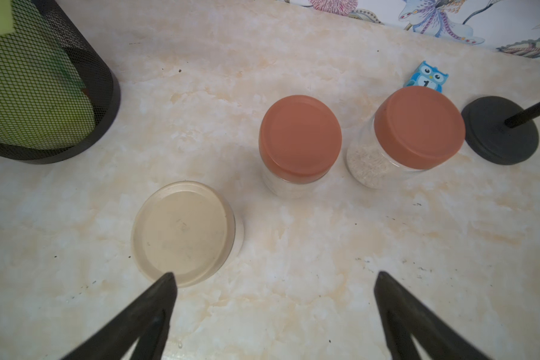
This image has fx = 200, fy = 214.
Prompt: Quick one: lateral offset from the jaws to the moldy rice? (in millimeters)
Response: 114 mm right

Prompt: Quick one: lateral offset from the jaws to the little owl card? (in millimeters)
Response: 263 mm right

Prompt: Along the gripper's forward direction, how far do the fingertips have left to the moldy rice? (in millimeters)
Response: 168 mm

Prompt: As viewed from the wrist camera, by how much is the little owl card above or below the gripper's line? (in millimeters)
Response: 73 mm up

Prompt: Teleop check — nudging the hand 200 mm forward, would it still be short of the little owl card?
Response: Yes

